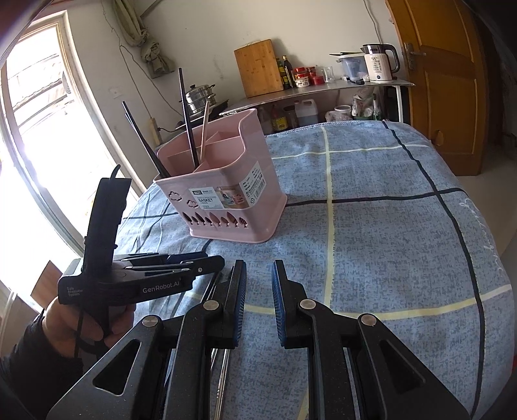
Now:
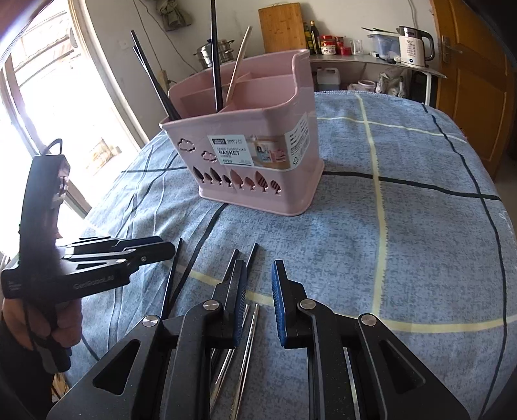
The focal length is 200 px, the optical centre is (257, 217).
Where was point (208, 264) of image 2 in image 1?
[199, 285]
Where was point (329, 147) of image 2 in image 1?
[291, 182]
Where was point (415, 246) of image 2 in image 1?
[362, 251]
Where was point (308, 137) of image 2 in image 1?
[263, 180]
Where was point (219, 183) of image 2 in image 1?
[203, 223]
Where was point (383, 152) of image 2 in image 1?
[338, 177]
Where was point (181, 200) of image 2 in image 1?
[176, 239]
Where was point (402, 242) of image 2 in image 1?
[347, 250]
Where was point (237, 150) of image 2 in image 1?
[211, 198]
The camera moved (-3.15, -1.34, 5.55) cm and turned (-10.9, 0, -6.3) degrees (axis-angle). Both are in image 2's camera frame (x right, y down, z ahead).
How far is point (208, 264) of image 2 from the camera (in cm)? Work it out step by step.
Match in image 1: (199, 285)
Lens distortion: too large to triangulate
Depth: about 18.0 cm
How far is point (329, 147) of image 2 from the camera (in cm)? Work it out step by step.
Match in image 1: (291, 182)
Lens distortion: too large to triangulate
Depth: about 24.5 cm
